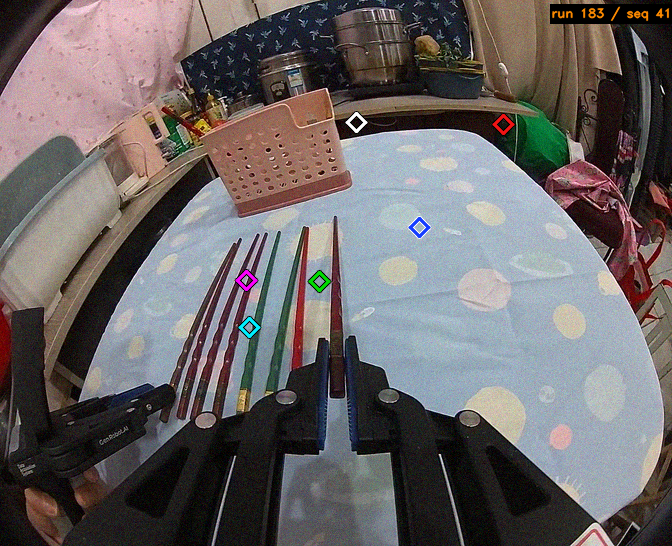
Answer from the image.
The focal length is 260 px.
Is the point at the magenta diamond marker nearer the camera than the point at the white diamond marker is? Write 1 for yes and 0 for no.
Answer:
1
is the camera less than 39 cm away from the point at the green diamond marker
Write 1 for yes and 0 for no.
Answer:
1
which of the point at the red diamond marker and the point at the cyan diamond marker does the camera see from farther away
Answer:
The point at the red diamond marker is farther.
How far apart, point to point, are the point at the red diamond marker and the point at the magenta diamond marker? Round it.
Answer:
Approximately 101 cm.
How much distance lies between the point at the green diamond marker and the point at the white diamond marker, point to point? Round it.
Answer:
~68 cm
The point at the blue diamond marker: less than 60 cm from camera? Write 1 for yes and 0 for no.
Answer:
1
